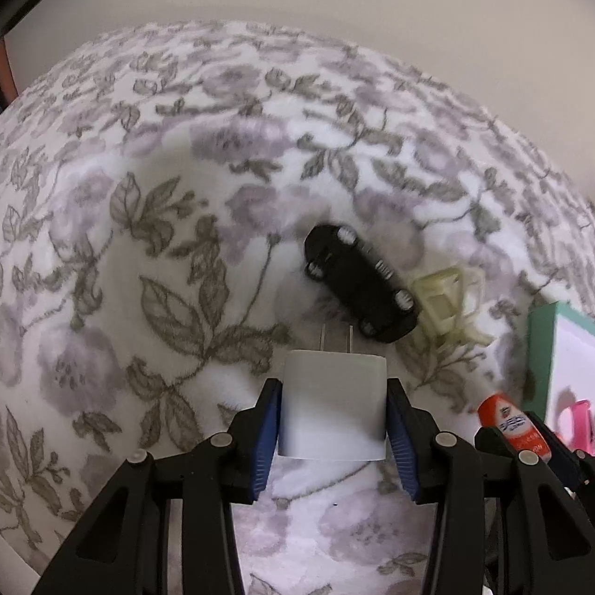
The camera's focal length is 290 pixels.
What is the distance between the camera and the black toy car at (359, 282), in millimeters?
144 millimeters
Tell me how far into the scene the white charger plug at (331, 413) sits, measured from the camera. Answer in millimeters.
103 millimeters
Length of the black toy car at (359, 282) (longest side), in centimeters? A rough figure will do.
7 centimeters
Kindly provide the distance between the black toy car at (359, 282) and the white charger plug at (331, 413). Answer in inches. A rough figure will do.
3 inches
